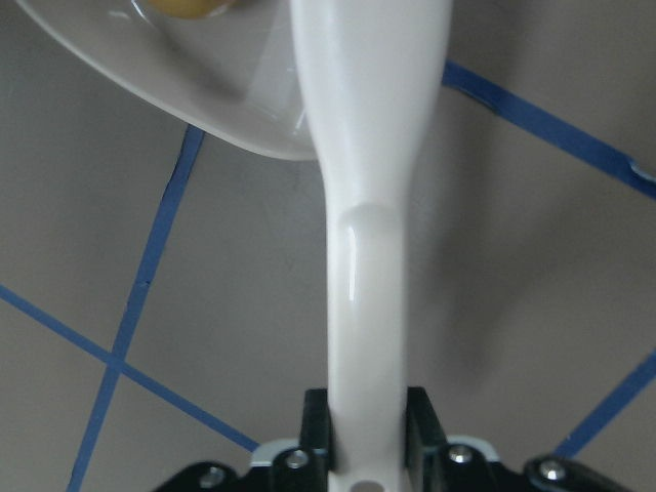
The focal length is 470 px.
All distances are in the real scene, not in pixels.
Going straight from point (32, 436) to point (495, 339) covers 0.33 meters.
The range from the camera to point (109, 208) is 0.26 meters.
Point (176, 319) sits 0.27 meters from the camera.
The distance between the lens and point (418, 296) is 0.23 meters.
